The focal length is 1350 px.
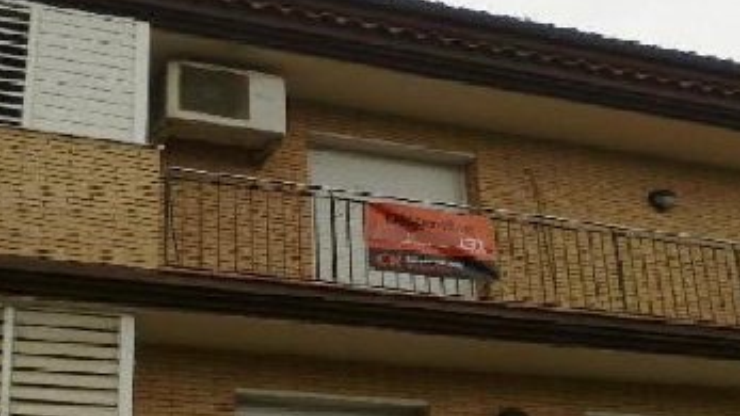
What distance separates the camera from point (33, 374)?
9.92 m

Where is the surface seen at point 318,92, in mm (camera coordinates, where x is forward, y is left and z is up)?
(13187, 487, 1111)

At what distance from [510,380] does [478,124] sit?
9.59 ft

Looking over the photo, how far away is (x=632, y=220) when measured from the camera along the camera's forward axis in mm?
14289

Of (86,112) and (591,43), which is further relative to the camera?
(591,43)

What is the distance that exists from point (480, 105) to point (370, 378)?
3317 millimetres

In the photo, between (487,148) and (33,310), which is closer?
(33,310)

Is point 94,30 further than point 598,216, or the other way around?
point 598,216

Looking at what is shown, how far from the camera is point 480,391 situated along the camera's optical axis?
12.3 meters

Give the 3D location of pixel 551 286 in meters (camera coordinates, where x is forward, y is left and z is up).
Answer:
(12.89, -1.75, -0.76)

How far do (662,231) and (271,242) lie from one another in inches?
181

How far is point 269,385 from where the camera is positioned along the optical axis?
11.5 m

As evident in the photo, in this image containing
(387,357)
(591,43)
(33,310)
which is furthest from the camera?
(591,43)

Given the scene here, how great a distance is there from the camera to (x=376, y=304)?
37.0 ft

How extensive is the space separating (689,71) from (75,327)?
7552mm

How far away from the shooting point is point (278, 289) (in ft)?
35.9

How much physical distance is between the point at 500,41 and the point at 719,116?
2673 mm

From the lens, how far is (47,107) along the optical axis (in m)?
11.0

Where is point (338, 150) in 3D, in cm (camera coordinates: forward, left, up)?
(1329, 31, 56)

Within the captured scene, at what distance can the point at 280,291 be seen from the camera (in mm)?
10938

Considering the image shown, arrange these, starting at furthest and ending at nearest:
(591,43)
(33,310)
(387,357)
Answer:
(591,43), (387,357), (33,310)

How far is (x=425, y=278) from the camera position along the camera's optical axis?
488 inches

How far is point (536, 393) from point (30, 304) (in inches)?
190
